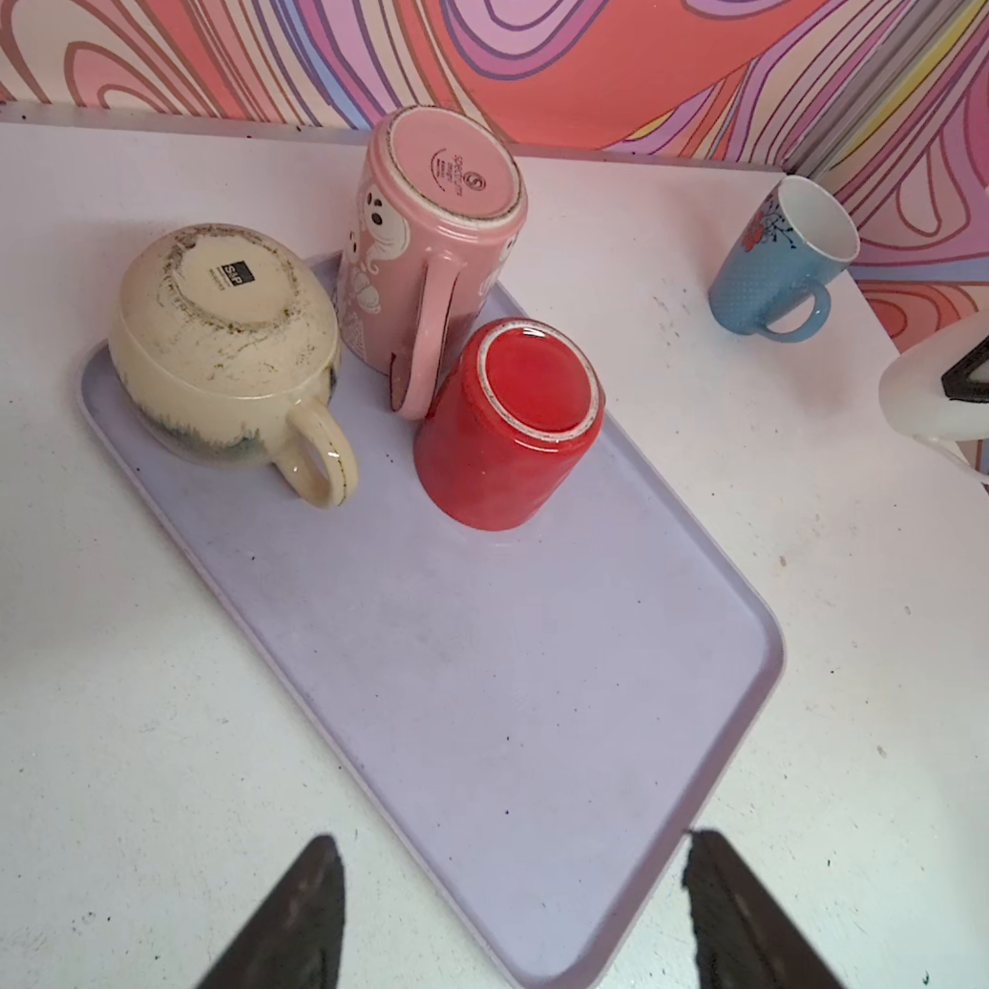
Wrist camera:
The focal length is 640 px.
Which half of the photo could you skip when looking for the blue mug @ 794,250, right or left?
left

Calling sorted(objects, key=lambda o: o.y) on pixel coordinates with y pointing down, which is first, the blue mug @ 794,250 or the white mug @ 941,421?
the blue mug

